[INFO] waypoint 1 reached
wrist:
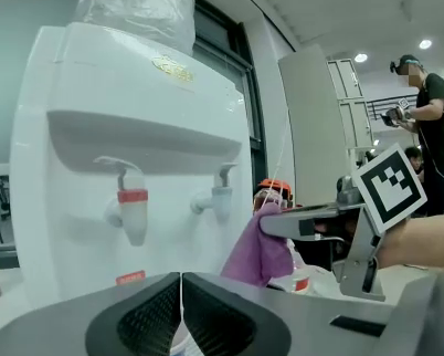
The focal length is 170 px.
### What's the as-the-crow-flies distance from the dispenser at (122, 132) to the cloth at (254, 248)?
The distance separating the dispenser at (122, 132) and the cloth at (254, 248) is roughly 226 mm.

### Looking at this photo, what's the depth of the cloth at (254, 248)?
The cloth at (254, 248) appears at a camera distance of 235 mm.

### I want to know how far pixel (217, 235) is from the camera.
Pixel (217, 235) sits 251 mm from the camera.

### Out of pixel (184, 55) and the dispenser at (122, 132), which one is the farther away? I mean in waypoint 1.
Looking at pixel (184, 55) and the dispenser at (122, 132), the one further back is pixel (184, 55).

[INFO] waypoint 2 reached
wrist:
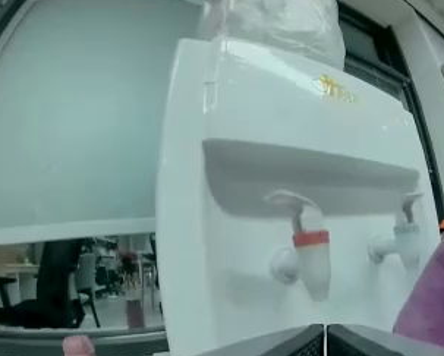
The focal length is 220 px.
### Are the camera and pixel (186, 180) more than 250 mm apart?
no

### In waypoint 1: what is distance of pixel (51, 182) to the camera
Relative to the camera, pixel (51, 182) sits at a depth of 88 mm.

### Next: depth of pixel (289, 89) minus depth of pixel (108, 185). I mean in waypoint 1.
Pixel (289, 89) is farther from the camera than pixel (108, 185) by 1284 mm.

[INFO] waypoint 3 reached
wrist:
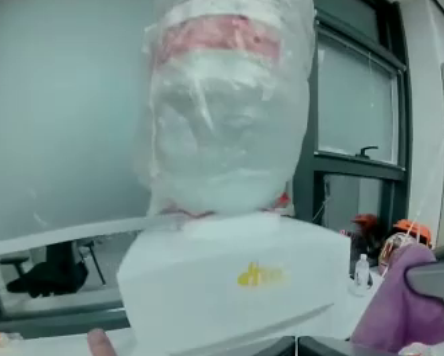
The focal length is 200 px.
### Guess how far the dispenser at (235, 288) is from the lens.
The image puts the dispenser at (235, 288) at a depth of 197 mm.

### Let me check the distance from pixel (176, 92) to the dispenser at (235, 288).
The direct distance between pixel (176, 92) and the dispenser at (235, 288) works out to 230 mm.

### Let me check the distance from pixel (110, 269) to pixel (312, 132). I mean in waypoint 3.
The actual distance between pixel (110, 269) and pixel (312, 132) is close to 1160 mm.

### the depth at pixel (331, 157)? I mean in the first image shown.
The z-distance from the camera to pixel (331, 157) is 1224 mm.

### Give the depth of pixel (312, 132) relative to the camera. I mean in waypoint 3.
Pixel (312, 132) appears at a camera distance of 908 mm.

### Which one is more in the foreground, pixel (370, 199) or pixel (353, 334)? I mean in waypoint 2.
Comparing pixel (370, 199) with pixel (353, 334), the nearer to the camera is pixel (353, 334).

